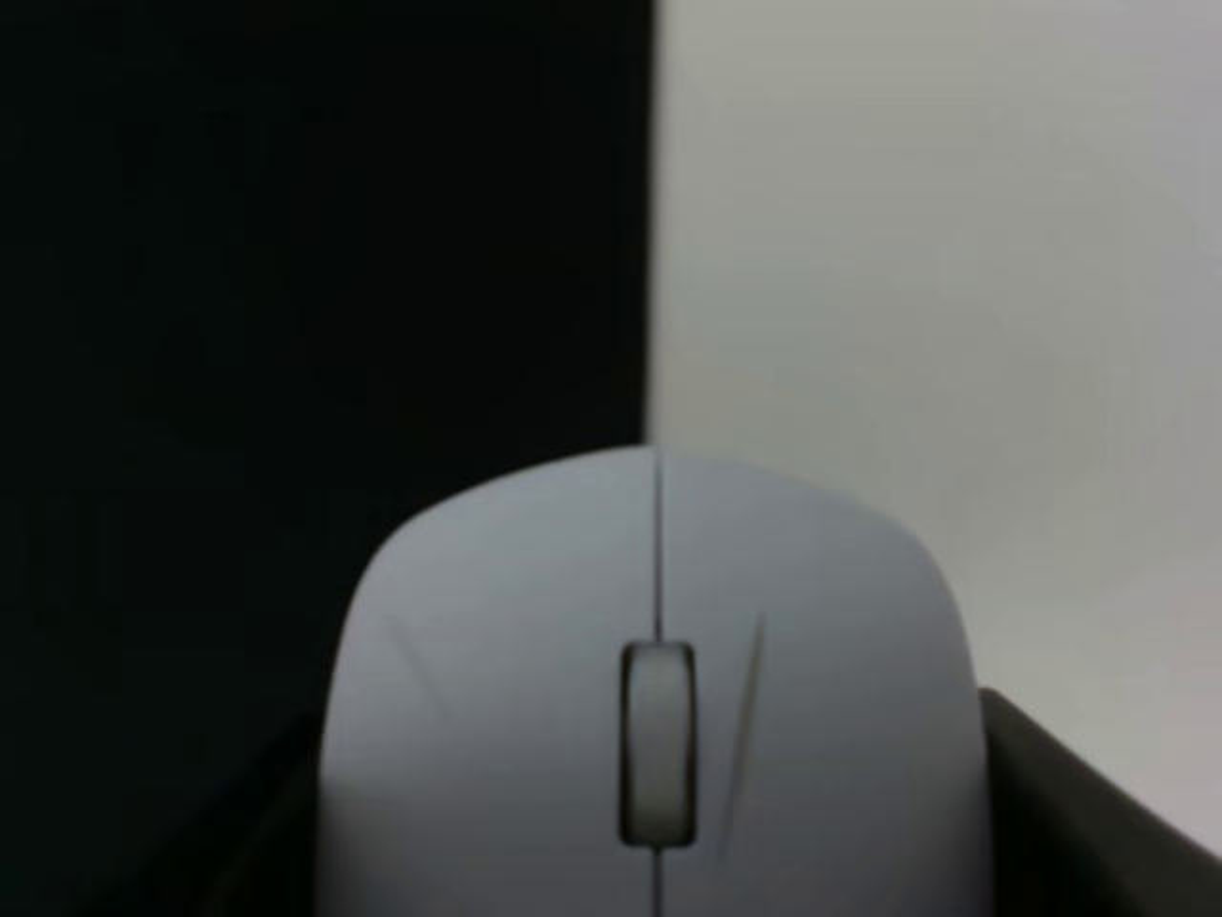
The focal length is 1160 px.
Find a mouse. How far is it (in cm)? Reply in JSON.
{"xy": [653, 713], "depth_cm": 10.0}
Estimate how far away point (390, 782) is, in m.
0.100
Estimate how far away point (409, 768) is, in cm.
10.0
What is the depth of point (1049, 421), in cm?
22.0
